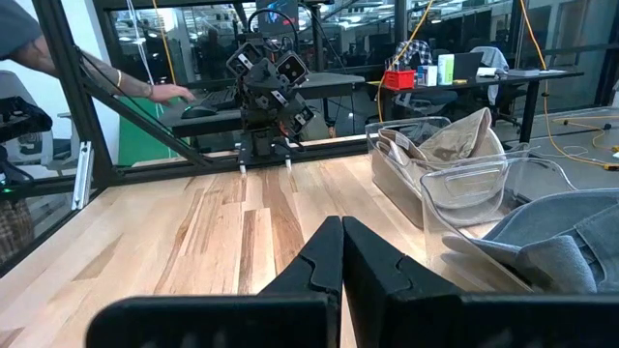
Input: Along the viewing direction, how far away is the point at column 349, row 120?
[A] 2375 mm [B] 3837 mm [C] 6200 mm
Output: [B] 3837 mm
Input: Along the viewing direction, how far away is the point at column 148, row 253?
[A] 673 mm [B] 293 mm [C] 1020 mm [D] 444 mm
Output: [D] 444 mm
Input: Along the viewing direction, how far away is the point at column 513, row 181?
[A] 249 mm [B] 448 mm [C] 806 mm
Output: [B] 448 mm
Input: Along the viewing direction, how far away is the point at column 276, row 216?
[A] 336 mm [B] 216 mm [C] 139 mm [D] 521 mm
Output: [D] 521 mm
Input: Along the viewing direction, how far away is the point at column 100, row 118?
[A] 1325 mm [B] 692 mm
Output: [B] 692 mm
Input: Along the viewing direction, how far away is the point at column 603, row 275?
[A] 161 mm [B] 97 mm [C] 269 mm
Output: [C] 269 mm
